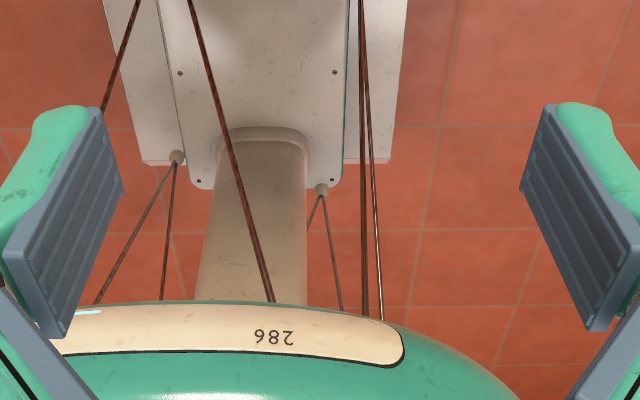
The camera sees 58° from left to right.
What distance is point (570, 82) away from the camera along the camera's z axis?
1248 mm

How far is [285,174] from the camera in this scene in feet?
3.147

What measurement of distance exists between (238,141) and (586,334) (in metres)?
1.423

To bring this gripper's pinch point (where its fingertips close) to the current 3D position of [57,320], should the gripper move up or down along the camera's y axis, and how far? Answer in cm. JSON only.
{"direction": "down", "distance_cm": 3.4}

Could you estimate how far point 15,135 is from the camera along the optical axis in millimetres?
1308

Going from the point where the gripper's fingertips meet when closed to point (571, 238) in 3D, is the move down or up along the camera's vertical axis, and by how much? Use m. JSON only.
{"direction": "down", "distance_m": 0.020}

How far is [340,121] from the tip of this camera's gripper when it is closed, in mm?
913

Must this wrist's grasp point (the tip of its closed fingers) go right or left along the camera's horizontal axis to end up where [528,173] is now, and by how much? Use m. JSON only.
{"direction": "right", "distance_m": 0.048}

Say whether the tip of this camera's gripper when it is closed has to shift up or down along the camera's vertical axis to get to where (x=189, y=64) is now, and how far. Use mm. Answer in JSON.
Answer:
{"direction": "up", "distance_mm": 210}

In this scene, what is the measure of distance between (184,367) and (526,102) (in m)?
1.144

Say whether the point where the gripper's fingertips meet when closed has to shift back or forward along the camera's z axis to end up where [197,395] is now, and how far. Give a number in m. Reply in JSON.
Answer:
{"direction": "forward", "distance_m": 0.165}

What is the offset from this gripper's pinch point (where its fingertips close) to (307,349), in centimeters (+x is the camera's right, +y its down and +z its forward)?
(-0.8, 9.6, 18.9)

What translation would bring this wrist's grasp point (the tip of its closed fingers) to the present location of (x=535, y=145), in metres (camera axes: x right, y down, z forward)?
(0.048, 0.000, -0.004)

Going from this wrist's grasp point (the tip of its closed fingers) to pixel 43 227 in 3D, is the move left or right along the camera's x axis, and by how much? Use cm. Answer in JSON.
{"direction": "left", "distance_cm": 4.9}

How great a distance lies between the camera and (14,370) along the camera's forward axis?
3.09 inches

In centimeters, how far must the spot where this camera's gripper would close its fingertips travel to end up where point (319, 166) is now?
97.3

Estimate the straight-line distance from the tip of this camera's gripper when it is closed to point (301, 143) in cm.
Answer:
90.1

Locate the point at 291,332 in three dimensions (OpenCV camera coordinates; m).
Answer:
(-0.016, 0.075, 0.330)

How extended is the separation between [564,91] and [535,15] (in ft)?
0.669

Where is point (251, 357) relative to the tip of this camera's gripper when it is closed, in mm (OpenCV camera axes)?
(-38, 98, 181)
